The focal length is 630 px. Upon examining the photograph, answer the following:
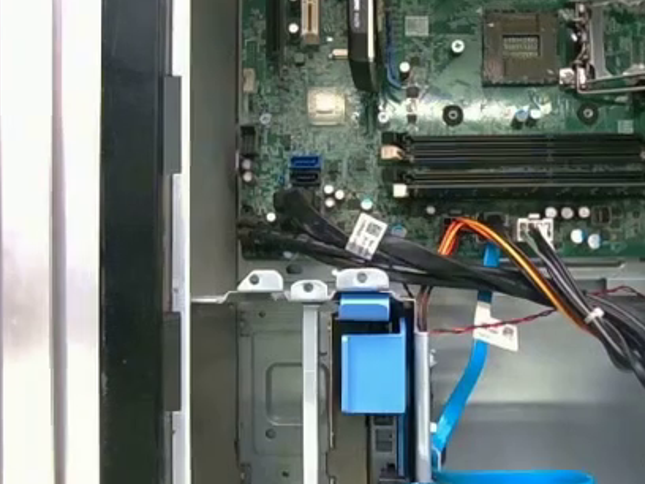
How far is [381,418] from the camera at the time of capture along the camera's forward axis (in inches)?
8.18

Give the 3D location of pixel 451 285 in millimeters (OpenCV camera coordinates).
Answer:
(60, 20, 288)

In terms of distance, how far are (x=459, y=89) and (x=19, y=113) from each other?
10.38 inches

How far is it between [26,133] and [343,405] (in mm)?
293

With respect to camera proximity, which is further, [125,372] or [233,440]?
[233,440]

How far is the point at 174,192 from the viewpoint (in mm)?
206

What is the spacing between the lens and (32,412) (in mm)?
385

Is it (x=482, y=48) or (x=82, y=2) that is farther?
(x=82, y=2)

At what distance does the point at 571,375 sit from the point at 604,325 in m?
0.08

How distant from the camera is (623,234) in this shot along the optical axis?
0.33 metres

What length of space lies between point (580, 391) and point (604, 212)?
0.338 ft

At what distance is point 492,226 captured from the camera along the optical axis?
308 mm

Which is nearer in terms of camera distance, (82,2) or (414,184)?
(414,184)

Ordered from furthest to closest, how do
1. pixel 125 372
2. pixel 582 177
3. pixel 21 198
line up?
pixel 21 198 > pixel 582 177 > pixel 125 372

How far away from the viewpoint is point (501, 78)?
34.6 centimetres

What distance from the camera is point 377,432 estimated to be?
0.682 ft

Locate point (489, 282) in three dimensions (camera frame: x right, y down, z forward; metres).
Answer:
(0.078, 0.019, 0.287)

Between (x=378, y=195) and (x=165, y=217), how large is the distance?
168 millimetres

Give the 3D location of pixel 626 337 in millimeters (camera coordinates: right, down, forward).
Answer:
(140, 44, 275)

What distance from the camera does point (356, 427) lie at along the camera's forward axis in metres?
0.21

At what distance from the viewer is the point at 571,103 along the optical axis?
1.120 feet

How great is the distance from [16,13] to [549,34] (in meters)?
0.32

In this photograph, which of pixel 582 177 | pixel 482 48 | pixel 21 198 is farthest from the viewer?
pixel 21 198
